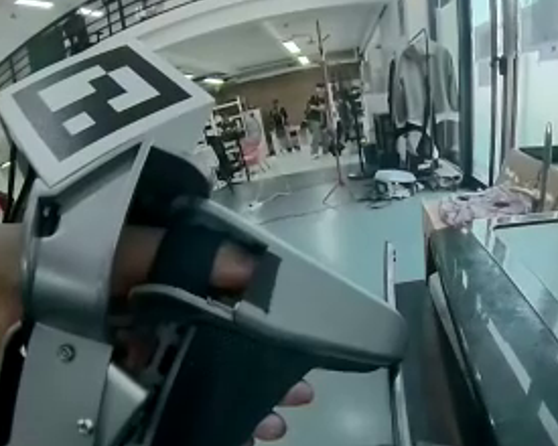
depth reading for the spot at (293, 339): 3.8 inches
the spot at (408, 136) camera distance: 122.2 inches
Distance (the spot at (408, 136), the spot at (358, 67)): 101.5 inches
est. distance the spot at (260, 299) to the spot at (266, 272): 0.3 inches
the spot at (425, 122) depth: 109.2 inches
